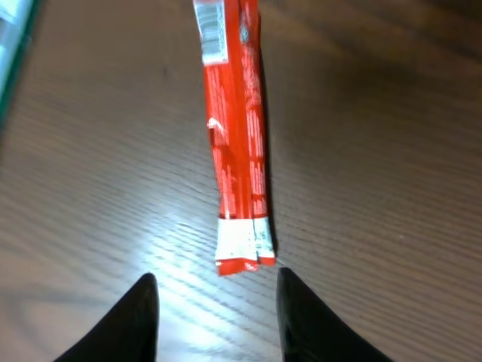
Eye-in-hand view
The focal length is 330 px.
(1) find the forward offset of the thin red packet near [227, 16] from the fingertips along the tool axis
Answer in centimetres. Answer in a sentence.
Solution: Along the tool axis, the thin red packet near [227, 16] sits beyond the tool tip by 11.7 centimetres.
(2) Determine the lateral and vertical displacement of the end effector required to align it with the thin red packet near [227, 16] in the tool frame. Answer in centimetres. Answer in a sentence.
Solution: Move the gripper 0.8 centimetres to the right and 7.8 centimetres up.
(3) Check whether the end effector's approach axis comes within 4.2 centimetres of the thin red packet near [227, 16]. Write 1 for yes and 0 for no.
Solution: 0
